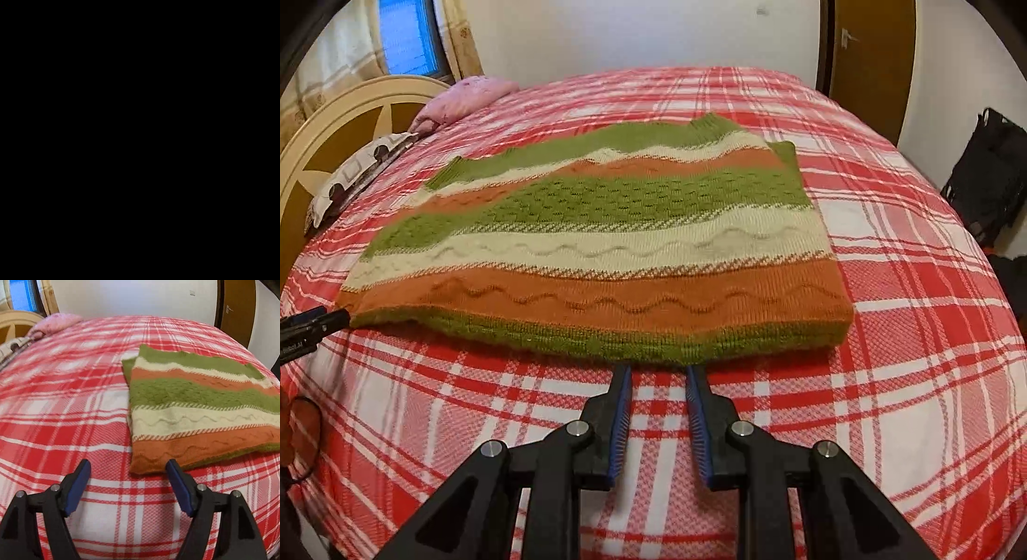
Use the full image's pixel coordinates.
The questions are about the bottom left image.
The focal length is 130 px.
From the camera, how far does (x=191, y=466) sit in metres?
0.125

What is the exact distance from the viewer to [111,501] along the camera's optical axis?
10.8 centimetres

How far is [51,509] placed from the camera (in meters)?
0.046

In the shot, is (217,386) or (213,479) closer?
(213,479)

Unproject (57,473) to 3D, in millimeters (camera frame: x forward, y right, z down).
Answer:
(122, -94, 61)

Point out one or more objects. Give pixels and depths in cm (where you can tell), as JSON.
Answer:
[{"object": "pink pillow", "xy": [55, 323]}, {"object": "folded knit sweater", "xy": [206, 409], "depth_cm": 15.9}, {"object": "brown door", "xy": [238, 312]}, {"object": "bed", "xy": [44, 420], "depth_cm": 17.6}]

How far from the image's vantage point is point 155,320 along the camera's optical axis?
735 mm

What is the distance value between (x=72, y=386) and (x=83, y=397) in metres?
0.055

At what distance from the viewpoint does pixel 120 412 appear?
0.183m

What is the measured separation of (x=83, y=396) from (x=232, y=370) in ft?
1.135

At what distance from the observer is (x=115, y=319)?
83.4cm

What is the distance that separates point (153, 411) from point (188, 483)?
87 millimetres

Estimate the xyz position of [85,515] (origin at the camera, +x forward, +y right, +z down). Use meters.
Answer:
(0.096, -0.051, 0.093)

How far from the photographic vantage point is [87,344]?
40.1 cm

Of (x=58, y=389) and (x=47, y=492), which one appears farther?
(x=58, y=389)

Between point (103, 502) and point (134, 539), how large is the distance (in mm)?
50

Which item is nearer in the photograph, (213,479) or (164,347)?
(213,479)

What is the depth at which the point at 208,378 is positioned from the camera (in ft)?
0.692
